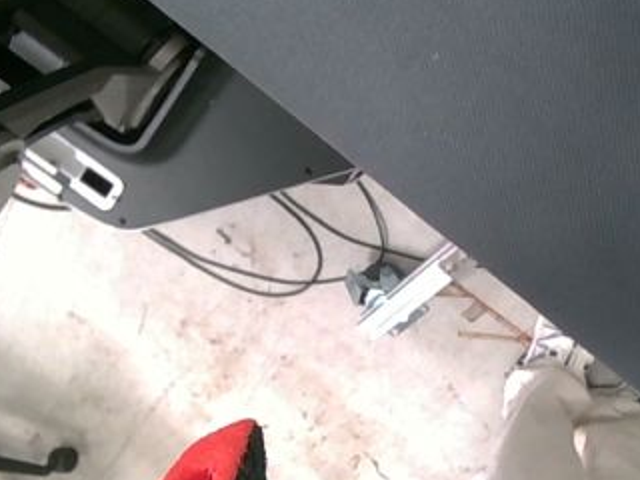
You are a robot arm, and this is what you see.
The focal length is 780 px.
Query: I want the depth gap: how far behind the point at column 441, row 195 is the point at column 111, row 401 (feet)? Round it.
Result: 6 ft
